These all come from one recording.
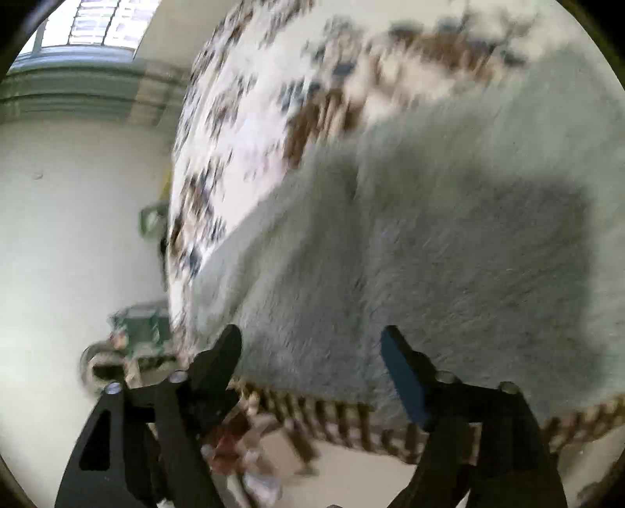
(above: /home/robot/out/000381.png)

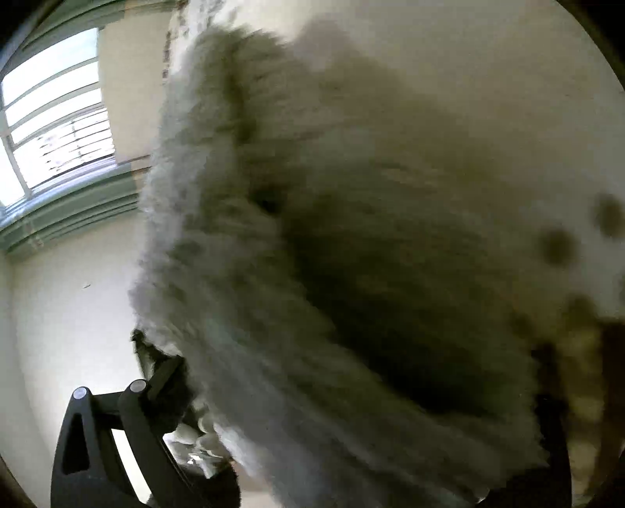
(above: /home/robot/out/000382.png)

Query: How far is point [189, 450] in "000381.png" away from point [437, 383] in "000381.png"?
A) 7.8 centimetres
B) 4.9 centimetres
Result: A
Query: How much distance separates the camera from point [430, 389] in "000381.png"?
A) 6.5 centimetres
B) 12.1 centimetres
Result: A
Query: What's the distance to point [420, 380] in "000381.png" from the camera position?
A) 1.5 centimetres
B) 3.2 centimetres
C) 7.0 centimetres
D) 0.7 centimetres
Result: C
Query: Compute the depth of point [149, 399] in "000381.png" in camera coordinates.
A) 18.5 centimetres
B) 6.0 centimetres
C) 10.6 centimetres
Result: B
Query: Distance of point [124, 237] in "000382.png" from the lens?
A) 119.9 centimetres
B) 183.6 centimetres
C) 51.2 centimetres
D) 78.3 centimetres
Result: B
